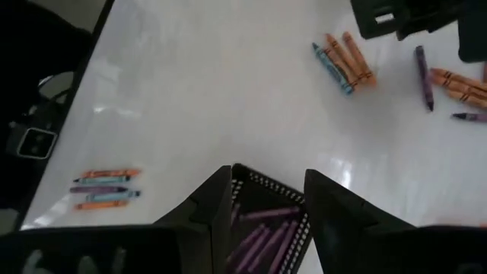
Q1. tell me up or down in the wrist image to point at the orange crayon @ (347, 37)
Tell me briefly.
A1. Up, in the camera frame.

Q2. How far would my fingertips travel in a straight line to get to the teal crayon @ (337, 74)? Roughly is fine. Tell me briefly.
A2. My estimate: 278 mm.

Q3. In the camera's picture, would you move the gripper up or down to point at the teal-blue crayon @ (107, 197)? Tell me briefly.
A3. Shift down, then it points at the teal-blue crayon @ (107, 197).

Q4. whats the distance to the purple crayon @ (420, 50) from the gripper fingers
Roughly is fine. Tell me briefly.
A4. Approximately 338 mm.

